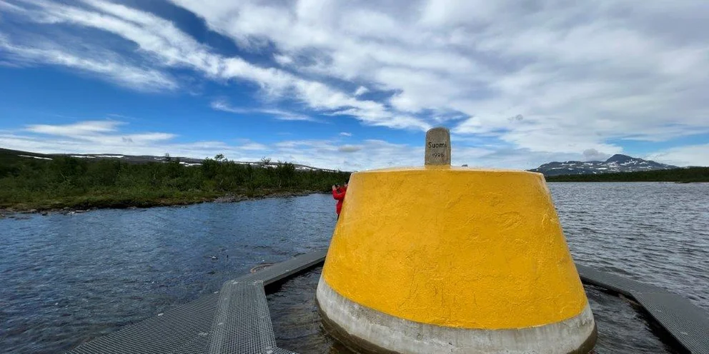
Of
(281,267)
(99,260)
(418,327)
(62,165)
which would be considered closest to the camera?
(418,327)

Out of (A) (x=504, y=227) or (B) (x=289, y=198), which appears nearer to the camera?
(A) (x=504, y=227)

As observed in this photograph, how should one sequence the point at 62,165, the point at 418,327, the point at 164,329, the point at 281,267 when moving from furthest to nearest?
the point at 62,165
the point at 281,267
the point at 164,329
the point at 418,327

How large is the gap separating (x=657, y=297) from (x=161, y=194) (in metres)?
49.3

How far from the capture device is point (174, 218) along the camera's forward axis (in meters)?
28.6

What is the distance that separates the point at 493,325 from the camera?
5.11 meters

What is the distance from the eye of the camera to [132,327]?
6.95 metres

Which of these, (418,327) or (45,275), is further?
(45,275)

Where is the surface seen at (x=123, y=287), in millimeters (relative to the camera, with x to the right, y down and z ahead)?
(-7988, 3840, 10797)

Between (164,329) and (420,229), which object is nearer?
(420,229)

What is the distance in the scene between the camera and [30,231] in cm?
2109

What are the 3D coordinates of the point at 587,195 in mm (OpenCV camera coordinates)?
(48435, 3943, 65062)

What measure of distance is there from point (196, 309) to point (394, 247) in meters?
5.43

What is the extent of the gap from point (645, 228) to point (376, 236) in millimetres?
28003

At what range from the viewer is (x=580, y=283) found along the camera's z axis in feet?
20.8

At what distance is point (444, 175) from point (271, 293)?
7.04 meters

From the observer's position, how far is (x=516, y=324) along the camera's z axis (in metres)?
5.13

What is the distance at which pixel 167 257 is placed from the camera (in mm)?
15070

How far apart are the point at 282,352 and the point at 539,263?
15.6ft

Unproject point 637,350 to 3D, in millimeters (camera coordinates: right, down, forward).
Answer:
(6164, 3770, 6797)

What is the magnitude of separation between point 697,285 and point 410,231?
13092mm

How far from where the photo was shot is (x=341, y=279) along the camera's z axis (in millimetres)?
6742

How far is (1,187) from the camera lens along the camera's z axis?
39.6m
